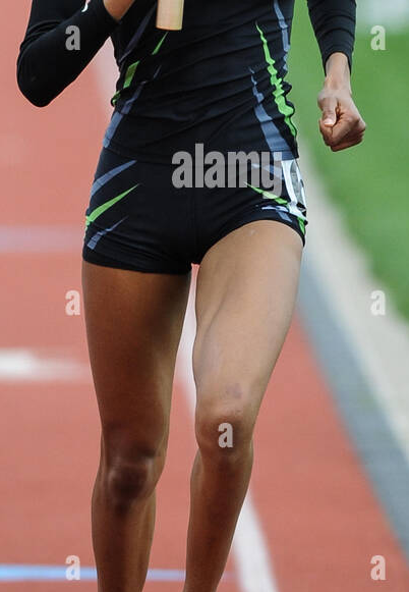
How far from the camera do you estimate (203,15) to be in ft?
16.4

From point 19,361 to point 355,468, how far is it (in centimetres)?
232

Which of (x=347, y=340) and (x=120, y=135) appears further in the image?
(x=347, y=340)

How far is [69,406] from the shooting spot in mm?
9891

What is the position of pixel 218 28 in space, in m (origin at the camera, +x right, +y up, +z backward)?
(0.03, 0.54, -5.02)

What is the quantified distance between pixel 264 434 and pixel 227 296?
442cm

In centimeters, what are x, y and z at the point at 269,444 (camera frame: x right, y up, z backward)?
(24, -55, -928)

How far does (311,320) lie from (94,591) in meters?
4.38

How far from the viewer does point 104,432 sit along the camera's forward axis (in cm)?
522

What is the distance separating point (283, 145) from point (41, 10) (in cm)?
59

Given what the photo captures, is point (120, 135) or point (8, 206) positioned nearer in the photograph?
point (120, 135)

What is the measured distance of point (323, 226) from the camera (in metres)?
13.8

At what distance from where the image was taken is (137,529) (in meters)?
5.20

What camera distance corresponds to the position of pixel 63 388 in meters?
10.2

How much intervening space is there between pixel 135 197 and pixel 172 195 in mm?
77

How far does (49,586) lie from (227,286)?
2506 millimetres

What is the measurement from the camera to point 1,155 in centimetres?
1599

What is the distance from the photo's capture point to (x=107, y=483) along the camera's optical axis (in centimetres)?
518

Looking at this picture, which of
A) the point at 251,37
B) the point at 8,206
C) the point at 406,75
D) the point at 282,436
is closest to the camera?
the point at 251,37

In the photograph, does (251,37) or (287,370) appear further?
(287,370)

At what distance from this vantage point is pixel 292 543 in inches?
311

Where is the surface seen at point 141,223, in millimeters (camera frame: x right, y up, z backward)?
(-128, 148, -5070)

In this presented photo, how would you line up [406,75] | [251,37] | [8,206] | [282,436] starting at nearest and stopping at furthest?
[251,37] → [282,436] → [8,206] → [406,75]
